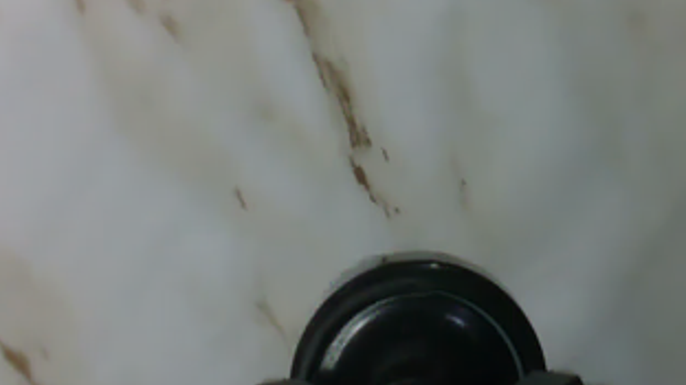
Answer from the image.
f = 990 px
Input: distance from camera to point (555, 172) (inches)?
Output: approximately 15 in
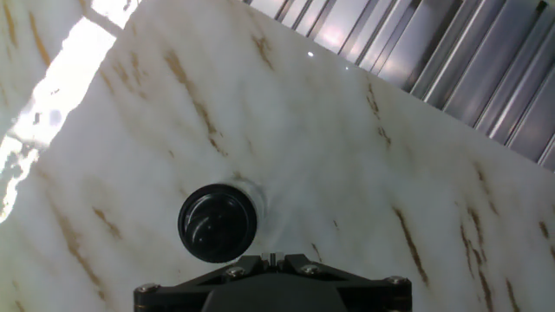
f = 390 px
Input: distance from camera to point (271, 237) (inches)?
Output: approximately 17 in
